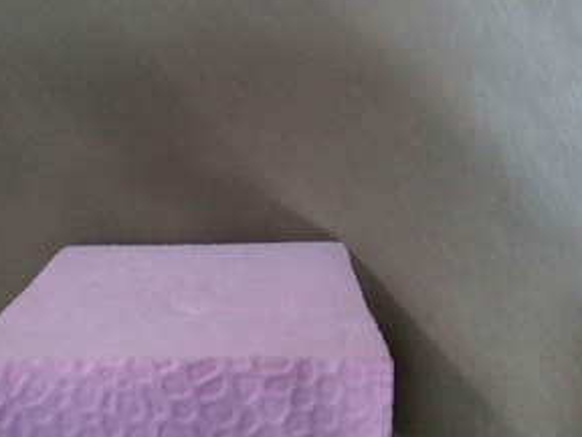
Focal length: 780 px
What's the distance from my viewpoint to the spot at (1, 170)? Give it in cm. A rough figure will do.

17

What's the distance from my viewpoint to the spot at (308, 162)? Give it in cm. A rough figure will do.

16

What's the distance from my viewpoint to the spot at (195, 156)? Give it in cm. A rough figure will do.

16

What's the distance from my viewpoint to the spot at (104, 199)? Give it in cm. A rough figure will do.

17

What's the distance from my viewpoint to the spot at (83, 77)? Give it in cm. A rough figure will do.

16

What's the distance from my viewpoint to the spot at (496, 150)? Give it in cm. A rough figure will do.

16

